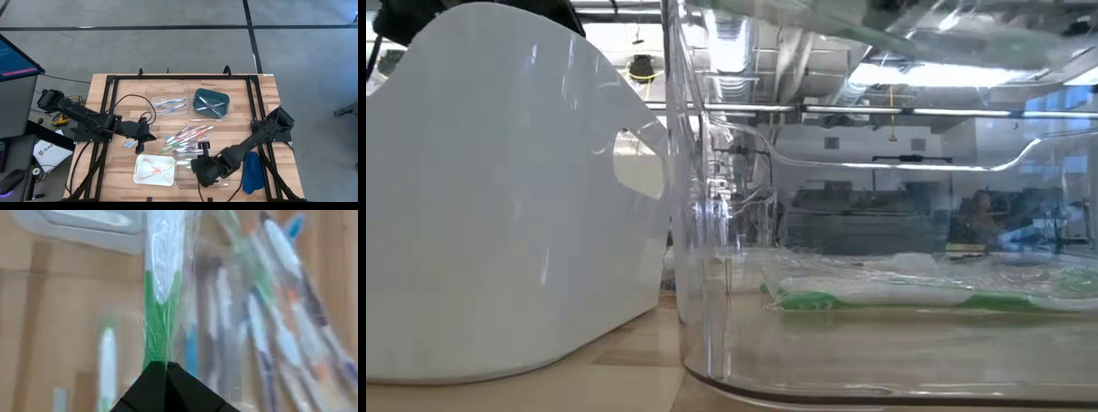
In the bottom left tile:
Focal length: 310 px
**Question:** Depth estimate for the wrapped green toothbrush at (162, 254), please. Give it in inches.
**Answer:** I'd estimate 4.8 in.

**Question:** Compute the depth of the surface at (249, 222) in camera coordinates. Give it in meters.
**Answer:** The surface at (249, 222) sits about 0.304 m away.

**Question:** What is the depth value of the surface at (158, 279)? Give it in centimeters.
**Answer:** I'd estimate 11.8 cm.

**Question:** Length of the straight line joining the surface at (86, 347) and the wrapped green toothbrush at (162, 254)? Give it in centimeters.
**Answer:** Around 13.5 cm, point to point.

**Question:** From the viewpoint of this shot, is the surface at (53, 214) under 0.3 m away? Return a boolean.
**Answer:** True

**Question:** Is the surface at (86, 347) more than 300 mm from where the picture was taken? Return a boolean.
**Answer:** False

